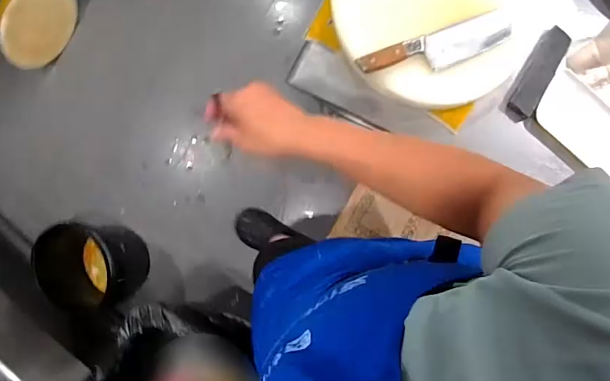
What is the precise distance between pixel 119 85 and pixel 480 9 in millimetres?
1330

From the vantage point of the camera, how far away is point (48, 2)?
1.343 m

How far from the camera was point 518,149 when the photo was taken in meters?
0.768

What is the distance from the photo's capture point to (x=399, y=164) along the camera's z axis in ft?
1.418

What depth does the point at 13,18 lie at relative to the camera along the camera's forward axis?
1256 mm

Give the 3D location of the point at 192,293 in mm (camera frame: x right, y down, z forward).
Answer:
(-393, 382, 1592)

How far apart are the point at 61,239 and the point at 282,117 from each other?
124.5 centimetres

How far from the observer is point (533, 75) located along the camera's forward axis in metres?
0.750

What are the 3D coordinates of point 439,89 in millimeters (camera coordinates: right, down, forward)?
(233, -164, 743)

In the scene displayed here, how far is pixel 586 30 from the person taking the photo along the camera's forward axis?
2.442 feet

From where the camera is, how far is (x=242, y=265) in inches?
62.00

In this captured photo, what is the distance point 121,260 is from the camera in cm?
139.6

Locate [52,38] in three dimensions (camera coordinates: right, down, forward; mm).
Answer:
(-933, -530, 1427)

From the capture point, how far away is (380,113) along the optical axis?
0.786m
